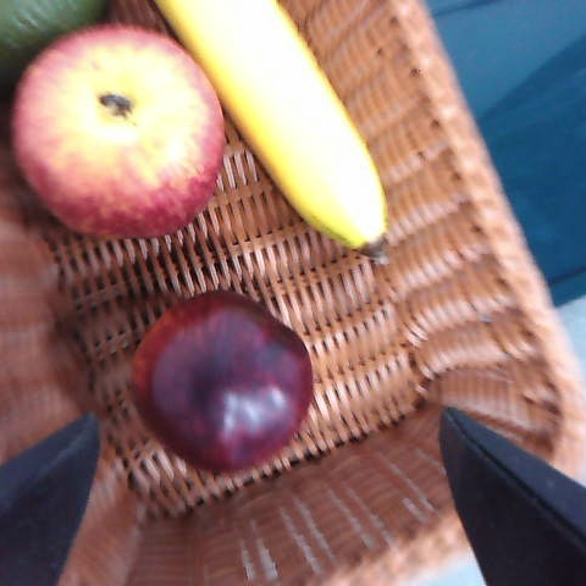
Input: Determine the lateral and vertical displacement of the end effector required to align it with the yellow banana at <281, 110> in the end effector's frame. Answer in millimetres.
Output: To line the gripper up with the yellow banana at <281, 110> in its own frame, it should move 3 millimetres to the right and 63 millimetres up.
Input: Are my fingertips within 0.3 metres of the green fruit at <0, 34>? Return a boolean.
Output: True
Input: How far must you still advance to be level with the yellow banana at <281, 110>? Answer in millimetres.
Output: Roughly 115 millimetres.
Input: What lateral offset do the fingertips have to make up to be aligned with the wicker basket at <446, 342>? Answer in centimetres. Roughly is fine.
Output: It comes to 7 centimetres to the right.
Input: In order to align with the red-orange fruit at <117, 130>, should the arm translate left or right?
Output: For the red-orange fruit at <117, 130>, it's left.
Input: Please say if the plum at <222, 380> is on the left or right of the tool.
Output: That's left.
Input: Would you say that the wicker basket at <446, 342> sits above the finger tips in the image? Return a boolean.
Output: True.
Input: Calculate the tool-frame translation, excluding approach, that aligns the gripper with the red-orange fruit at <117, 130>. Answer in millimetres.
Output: Shift 48 millimetres to the left and 58 millimetres up.
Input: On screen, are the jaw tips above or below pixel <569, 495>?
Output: The jaw tips appear above pixel <569, 495> in the picture.
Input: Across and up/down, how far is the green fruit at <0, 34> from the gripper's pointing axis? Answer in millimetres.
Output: To line the gripper up with the green fruit at <0, 34> in its own frame, it should move 95 millimetres to the left and 88 millimetres up.
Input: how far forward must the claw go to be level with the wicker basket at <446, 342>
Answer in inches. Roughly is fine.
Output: That'd be 4 inches.
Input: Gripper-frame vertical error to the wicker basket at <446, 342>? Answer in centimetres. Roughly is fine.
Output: In the gripper frame, the vertical correction needed to align with the wicker basket at <446, 342> is 3 centimetres down.
